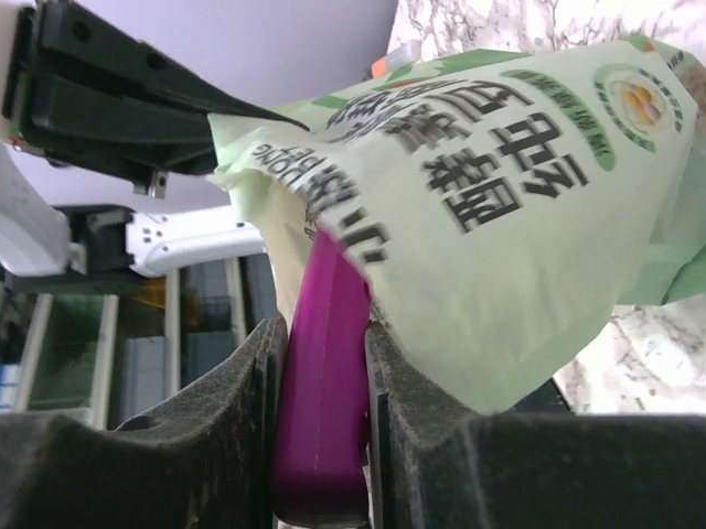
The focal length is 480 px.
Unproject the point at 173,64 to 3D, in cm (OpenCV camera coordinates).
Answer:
(-8.7, -9.7, 22.9)

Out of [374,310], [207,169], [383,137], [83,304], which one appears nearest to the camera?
[374,310]

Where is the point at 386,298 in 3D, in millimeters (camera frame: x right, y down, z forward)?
(9, 9, 134)

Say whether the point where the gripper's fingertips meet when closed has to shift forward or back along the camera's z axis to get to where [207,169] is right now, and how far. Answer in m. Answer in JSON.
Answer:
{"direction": "forward", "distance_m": 0.131}

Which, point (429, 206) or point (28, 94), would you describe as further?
point (28, 94)

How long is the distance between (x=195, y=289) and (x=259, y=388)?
104.45 inches

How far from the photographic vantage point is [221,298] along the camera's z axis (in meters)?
2.566

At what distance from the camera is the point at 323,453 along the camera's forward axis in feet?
0.321

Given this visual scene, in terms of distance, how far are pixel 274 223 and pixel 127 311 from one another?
2.597 m

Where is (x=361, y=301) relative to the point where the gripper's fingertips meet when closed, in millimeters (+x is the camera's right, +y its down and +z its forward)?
(11, -9, -11)

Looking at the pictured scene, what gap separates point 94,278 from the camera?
504 mm

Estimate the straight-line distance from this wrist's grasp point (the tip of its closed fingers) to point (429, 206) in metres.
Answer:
0.050

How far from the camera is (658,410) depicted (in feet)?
0.944

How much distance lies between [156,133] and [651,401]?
31.9 cm

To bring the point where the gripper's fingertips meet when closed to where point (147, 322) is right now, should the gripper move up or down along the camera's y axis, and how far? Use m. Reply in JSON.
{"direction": "down", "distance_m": 0.282}

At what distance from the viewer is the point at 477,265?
0.475ft

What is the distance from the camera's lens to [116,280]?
1.667ft

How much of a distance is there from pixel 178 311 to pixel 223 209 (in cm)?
209.0

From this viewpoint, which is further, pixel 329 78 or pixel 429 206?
pixel 329 78

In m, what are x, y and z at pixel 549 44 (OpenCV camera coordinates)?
(0.147, -0.164, 0.358)

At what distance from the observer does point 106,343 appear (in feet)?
7.366

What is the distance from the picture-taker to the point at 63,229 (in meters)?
0.472

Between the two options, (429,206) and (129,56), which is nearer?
(429,206)

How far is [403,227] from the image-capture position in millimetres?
145

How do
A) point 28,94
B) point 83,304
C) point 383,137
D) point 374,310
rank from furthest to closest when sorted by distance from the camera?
1. point 83,304
2. point 28,94
3. point 383,137
4. point 374,310

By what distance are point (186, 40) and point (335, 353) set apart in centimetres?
65.2

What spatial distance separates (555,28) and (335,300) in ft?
1.058
